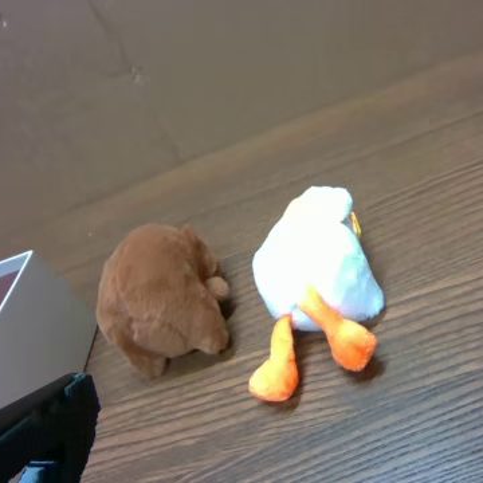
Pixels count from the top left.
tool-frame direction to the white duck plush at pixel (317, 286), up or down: Down
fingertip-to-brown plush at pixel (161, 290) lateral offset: Left by 9.0 cm
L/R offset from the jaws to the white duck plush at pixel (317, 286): Right by 1.2 cm
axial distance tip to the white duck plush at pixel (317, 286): 16.2 cm
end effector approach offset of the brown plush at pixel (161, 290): 17.5 cm
